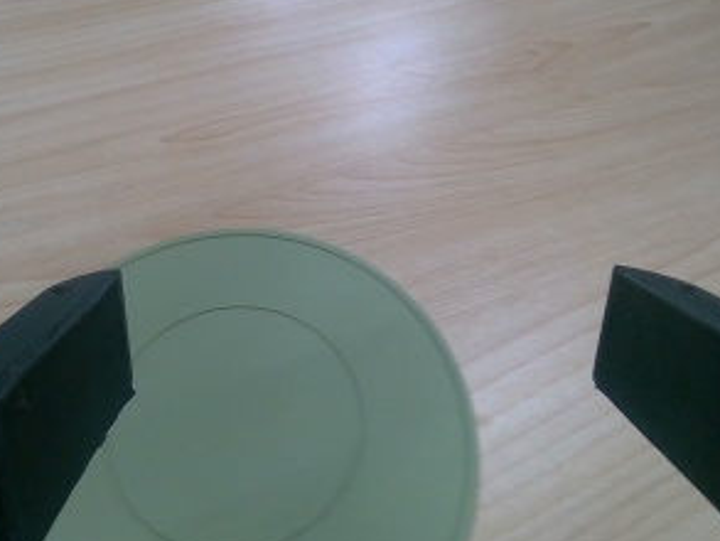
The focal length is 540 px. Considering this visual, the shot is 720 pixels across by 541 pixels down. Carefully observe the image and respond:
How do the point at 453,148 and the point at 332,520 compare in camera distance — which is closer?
the point at 332,520

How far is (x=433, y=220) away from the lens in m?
0.243

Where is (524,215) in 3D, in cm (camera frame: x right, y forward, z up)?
(7.4, 25.2, 2.5)

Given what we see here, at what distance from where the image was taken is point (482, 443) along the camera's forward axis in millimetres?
187

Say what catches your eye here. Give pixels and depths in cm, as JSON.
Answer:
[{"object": "plate", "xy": [278, 409], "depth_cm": 17.8}]

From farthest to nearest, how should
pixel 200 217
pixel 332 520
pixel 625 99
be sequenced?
pixel 625 99 > pixel 200 217 > pixel 332 520

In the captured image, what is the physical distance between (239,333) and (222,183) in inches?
3.17

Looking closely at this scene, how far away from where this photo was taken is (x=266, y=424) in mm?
174

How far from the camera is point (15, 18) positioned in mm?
292

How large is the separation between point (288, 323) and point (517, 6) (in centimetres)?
28.8

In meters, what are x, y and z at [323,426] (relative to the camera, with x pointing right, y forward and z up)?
(-0.013, 0.176, -0.051)

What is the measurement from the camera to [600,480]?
0.186m

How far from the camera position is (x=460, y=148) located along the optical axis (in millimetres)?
273

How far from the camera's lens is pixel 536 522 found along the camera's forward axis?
0.575 ft

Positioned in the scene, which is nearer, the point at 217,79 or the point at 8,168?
the point at 8,168

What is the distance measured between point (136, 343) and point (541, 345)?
15.3cm

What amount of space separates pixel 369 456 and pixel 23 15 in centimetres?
31.7

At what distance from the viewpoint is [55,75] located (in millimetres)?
268
